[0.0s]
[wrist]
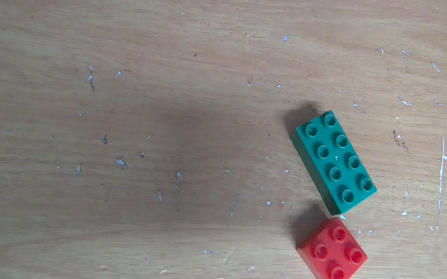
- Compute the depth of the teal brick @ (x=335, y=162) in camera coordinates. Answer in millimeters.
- approximately 197 millimeters
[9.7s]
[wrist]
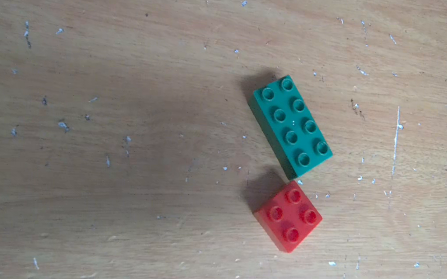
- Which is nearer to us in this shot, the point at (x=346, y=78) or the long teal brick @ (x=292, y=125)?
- the long teal brick @ (x=292, y=125)
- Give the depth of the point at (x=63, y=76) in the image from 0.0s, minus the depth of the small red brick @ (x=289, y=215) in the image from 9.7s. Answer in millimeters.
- 39 millimeters
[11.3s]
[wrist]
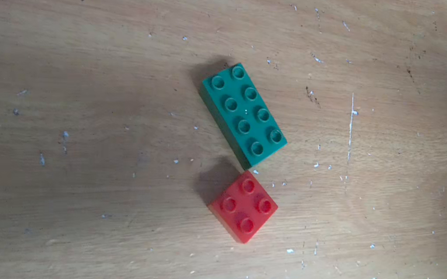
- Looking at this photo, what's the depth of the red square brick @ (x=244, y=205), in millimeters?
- approximately 190 millimeters
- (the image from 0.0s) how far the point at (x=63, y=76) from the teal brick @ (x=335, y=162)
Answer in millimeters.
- approximately 199 millimeters
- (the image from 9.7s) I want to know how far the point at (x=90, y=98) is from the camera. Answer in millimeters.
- approximately 208 millimeters
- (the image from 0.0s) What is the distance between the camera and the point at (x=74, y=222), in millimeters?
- approximately 200 millimeters
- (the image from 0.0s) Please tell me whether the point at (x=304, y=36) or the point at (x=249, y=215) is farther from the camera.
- the point at (x=304, y=36)
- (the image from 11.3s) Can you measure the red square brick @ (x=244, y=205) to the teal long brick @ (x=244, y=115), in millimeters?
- approximately 58 millimeters
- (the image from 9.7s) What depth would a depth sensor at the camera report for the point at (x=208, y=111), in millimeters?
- approximately 216 millimeters
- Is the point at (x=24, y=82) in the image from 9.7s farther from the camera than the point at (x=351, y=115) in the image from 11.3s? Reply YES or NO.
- NO
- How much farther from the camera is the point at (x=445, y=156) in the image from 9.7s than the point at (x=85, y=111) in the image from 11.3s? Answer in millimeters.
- 32 millimeters
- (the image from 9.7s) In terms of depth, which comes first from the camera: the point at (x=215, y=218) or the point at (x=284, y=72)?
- the point at (x=215, y=218)
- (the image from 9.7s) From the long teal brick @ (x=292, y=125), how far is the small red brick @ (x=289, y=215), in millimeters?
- approximately 59 millimeters
